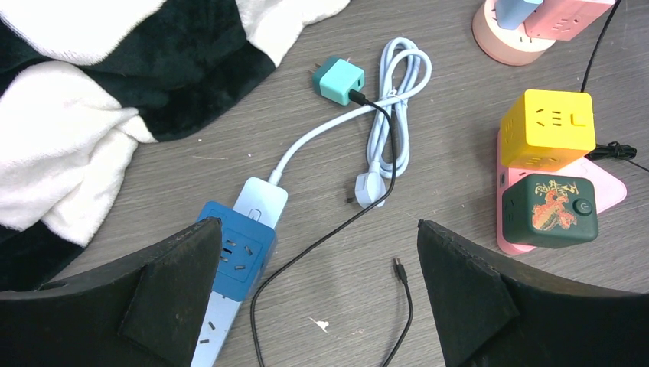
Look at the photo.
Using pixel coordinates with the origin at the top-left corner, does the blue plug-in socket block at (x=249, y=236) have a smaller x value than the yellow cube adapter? yes
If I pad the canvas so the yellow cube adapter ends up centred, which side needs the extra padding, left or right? right
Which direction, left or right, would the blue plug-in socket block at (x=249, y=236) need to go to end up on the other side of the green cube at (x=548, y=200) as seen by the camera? right
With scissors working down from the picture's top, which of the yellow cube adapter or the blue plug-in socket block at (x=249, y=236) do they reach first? the yellow cube adapter
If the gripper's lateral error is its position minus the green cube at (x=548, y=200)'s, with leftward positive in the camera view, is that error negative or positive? positive
